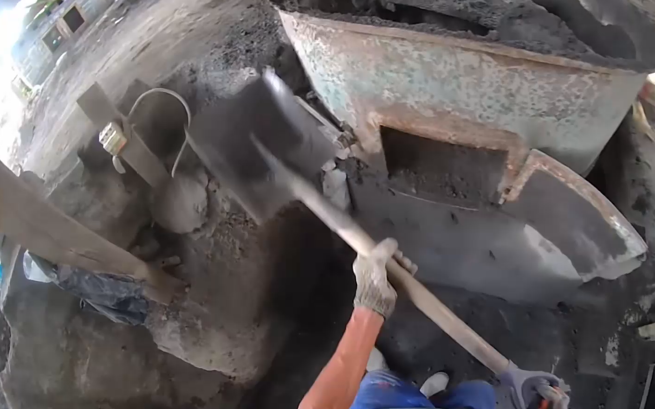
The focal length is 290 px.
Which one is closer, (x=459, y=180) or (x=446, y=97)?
(x=446, y=97)

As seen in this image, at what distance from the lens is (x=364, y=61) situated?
0.561m

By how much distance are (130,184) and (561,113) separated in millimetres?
1179

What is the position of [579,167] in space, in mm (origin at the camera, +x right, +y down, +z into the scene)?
(832, -126, 669)

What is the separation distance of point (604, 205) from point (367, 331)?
612 millimetres

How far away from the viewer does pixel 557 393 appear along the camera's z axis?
12.87 inches

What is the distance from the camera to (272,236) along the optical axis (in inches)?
41.20

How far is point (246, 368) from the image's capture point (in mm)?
1050

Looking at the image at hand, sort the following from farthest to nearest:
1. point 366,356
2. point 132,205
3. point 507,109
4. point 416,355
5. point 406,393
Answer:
point 416,355, point 132,205, point 406,393, point 507,109, point 366,356

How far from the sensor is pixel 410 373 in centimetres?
112.0

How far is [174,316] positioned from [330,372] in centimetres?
70.7

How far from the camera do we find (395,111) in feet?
2.133

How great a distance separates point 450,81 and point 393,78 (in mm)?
128

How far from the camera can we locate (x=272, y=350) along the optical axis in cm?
122.9

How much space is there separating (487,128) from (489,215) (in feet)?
1.319

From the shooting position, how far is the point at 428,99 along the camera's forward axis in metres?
0.558

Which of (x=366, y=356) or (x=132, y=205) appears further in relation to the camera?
(x=132, y=205)

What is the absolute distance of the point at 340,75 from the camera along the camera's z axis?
0.665 meters

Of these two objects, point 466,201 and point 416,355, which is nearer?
point 466,201

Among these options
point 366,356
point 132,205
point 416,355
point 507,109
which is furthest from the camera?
point 416,355

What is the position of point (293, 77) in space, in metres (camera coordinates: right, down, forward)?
(-0.117, -0.398, 0.834)

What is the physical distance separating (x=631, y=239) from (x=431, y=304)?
1.787 ft

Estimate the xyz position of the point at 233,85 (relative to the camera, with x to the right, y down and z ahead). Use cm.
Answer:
(-32.7, -39.8, 87.1)
